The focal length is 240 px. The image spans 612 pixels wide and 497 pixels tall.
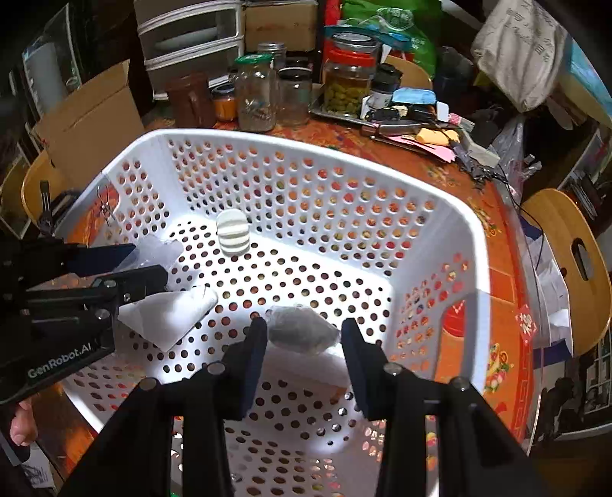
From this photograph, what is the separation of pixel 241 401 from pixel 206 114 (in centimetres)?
45.5

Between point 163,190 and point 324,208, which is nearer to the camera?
point 324,208

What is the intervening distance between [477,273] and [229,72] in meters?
0.529

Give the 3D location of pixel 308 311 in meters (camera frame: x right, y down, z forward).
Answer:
(0.003, 0.026, 0.125)

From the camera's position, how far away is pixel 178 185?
226mm

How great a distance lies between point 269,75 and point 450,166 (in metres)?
0.365

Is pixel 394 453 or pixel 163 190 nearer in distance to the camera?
pixel 394 453

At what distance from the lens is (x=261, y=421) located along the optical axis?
16.1 centimetres

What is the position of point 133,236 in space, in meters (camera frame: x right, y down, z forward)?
(-0.183, -0.028, 0.204)

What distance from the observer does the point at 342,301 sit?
215mm

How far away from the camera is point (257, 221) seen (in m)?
0.233

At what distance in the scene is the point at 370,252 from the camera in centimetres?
21.7

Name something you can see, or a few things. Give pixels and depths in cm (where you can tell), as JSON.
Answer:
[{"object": "clear bag", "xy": [160, 250]}, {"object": "ribbed ball", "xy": [233, 231], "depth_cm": 21.0}]

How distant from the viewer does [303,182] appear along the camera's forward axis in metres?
0.178

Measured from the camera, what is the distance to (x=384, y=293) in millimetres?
222

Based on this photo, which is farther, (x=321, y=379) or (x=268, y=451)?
(x=321, y=379)

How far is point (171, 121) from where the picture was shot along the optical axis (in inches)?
16.21

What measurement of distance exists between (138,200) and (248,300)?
0.158 metres
